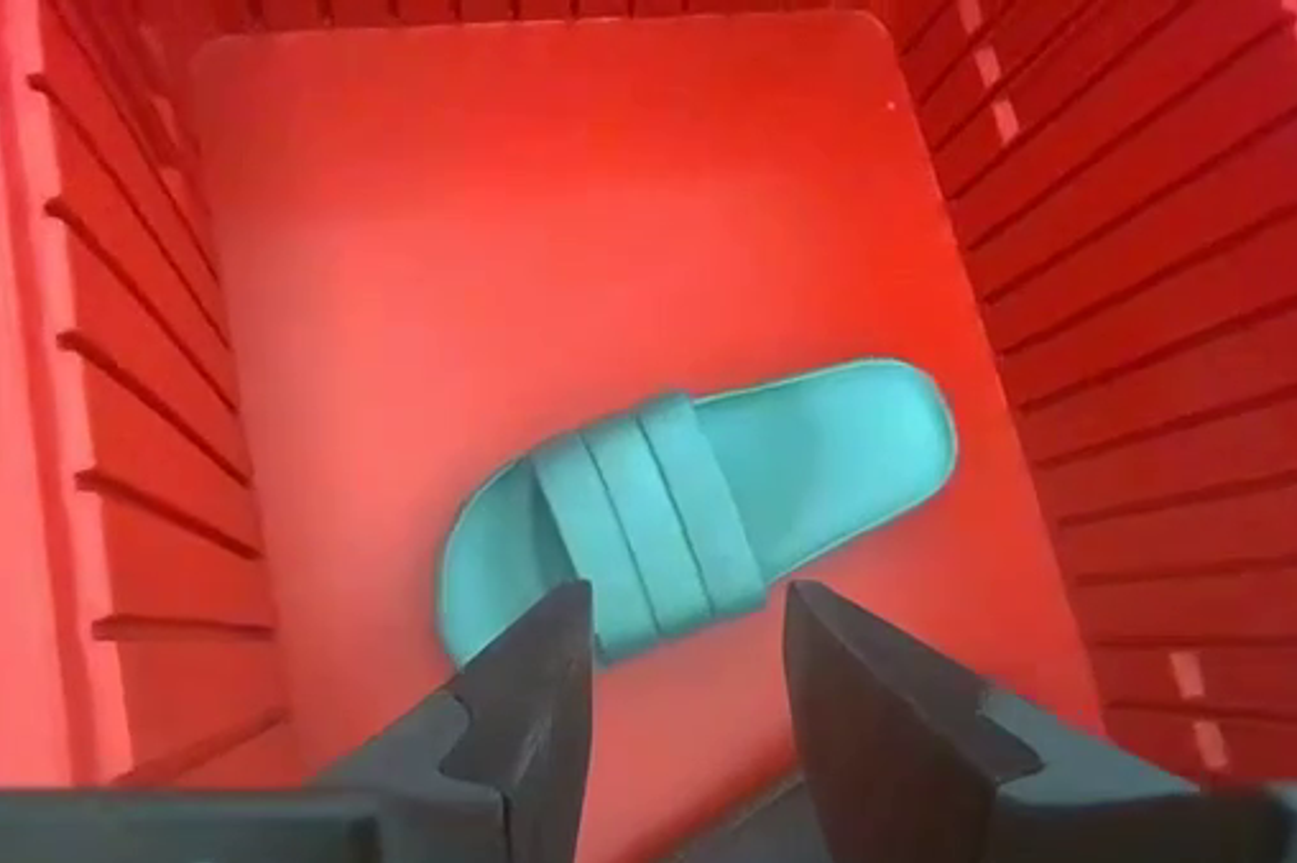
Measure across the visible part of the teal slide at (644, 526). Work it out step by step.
True span: about 25.6 cm
Endpoints: (440, 604), (949, 412)
Span in the image = sqrt((949 - 440)^2 + (604 - 412)^2) = 544 px
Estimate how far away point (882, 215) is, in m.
0.461
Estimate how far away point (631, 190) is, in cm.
43.0
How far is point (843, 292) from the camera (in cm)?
44.5
